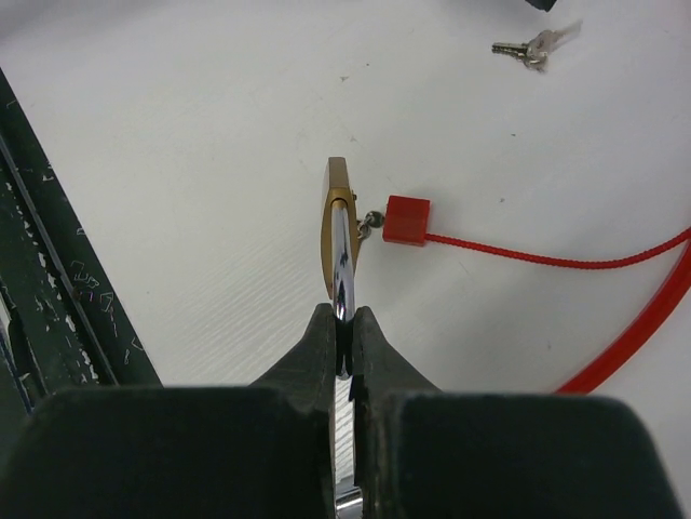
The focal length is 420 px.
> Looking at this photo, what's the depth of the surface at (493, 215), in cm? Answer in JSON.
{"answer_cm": 31.5}
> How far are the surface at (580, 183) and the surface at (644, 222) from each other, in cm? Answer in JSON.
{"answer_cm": 5.0}
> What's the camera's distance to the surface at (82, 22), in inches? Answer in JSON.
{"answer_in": 17.4}
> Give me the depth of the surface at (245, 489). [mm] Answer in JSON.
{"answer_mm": 30}
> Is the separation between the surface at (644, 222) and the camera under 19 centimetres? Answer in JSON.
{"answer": false}
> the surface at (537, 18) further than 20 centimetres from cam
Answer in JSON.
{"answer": true}
